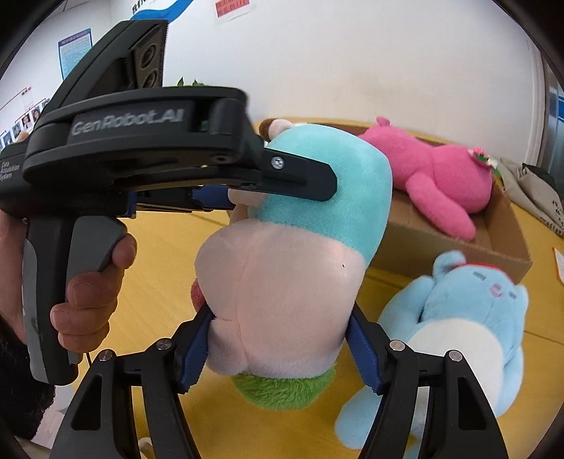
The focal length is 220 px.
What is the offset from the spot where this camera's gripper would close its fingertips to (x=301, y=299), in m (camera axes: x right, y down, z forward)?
(0.009, -0.011, -0.033)

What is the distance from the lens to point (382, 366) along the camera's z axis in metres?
0.07

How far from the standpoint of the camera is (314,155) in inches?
4.27

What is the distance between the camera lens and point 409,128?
2.259 ft

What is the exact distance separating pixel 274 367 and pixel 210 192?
0.12 meters

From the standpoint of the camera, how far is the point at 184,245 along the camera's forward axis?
35.0 cm

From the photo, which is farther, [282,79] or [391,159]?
[282,79]

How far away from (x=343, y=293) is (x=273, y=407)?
7.4 cm

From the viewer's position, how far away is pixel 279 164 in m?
0.09

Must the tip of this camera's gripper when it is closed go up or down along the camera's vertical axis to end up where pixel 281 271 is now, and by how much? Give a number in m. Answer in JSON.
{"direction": "up", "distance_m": 0.024}

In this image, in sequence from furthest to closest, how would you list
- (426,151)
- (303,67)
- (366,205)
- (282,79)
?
1. (282,79)
2. (303,67)
3. (426,151)
4. (366,205)

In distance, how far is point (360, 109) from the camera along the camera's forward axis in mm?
755

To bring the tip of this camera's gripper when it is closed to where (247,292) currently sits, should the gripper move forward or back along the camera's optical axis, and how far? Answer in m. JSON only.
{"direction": "back", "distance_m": 0.029}

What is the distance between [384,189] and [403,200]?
0.948 feet

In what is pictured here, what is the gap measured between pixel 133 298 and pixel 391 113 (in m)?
1.02

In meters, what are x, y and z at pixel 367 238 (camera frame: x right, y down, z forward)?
(0.046, -0.003, 0.109)

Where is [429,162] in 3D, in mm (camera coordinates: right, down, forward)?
(250, -135, 278)

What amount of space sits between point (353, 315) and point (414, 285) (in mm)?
124

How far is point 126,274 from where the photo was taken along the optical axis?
1.061 ft

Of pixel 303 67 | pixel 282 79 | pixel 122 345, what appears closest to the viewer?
pixel 122 345

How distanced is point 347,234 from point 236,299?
0.208 feet

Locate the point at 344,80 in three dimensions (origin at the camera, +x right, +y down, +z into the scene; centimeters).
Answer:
(27.5, -69.3, 69.4)

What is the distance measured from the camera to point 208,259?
105 mm

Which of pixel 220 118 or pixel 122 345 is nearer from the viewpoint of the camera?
pixel 220 118

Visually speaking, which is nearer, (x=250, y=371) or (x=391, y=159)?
(x=250, y=371)

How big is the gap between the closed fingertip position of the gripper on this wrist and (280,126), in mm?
124

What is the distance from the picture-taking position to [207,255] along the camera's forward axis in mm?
106
